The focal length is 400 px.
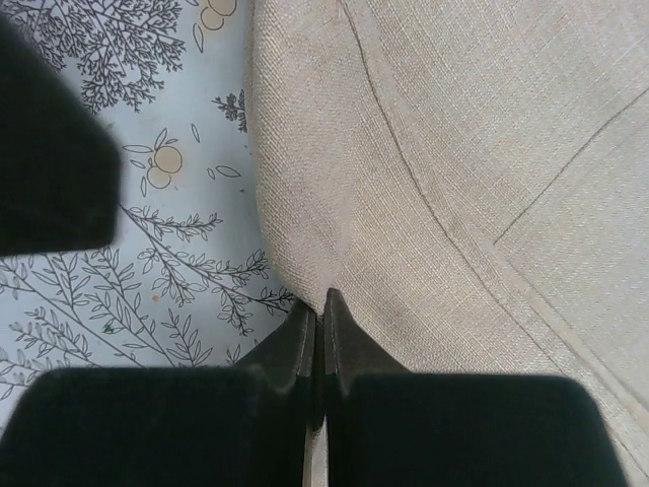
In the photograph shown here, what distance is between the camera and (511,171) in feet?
0.53

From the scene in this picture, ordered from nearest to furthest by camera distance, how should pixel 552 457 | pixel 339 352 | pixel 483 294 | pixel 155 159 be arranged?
pixel 552 457 → pixel 339 352 → pixel 155 159 → pixel 483 294

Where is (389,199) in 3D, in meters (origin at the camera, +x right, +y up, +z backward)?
(0.025, 0.019, -0.156)

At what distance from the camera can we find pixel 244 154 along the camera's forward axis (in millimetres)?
150

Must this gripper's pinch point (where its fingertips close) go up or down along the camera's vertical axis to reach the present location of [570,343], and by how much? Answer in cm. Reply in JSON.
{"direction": "down", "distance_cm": 2.3}

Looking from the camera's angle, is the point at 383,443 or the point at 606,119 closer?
the point at 383,443

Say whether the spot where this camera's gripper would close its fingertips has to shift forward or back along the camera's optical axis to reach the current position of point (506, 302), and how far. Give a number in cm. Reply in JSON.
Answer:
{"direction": "forward", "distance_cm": 2.0}

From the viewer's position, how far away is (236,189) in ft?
0.50

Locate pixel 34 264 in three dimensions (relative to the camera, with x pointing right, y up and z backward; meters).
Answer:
(-0.108, -0.006, -0.147)

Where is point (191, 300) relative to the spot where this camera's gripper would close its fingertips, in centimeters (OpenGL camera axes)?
(-5.1, -0.2, -0.8)

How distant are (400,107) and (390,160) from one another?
0.02 meters

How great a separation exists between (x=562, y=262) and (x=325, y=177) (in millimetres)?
112

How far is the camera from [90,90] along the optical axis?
0.14 meters

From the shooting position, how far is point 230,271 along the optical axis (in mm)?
157

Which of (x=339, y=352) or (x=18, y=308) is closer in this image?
(x=339, y=352)

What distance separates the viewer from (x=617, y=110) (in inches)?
6.39

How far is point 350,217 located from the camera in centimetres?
15.1

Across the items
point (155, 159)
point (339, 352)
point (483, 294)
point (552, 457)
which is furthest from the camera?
point (483, 294)

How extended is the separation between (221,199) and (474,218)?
0.335 feet

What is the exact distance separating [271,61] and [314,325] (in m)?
0.08

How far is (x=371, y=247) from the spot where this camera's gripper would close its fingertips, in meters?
0.03

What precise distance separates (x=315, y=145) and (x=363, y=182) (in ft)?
0.09

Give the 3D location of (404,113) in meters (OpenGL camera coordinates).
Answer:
(0.030, 0.052, -0.152)

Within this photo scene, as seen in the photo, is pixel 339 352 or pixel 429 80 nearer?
pixel 339 352

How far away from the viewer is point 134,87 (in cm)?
14.1

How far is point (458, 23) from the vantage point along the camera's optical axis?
0.490 feet

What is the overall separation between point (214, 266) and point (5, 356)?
86 millimetres
